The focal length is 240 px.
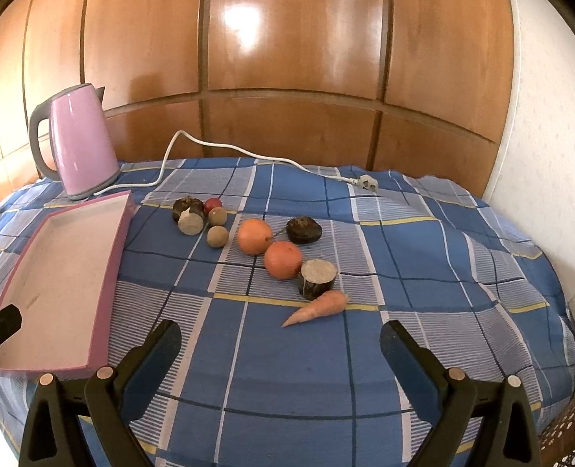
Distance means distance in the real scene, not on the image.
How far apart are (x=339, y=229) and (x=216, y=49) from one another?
442 mm

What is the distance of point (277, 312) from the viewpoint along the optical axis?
0.21 metres

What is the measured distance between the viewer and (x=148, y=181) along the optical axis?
1.370 ft

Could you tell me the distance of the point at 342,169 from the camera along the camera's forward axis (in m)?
0.51

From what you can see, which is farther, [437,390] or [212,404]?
[212,404]

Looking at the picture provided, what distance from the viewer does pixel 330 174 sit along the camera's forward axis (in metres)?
0.47

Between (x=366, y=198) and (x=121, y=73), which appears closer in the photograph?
(x=366, y=198)

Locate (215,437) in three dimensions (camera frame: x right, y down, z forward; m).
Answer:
(-0.047, 0.134, 0.112)

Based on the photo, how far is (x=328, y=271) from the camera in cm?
22.5

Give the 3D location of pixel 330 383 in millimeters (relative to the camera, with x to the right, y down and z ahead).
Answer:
(34, 112, 156)

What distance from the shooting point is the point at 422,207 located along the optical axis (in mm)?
407

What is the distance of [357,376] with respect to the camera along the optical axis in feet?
0.53

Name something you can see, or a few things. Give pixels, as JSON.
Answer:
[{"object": "pink tray", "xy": [108, 246]}]

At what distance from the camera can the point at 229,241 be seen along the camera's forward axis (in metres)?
0.29

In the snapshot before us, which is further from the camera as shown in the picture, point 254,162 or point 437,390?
point 254,162

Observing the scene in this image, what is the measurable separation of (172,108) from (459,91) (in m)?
0.67

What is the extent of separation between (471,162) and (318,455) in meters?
0.69

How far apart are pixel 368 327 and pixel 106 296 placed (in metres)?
0.24
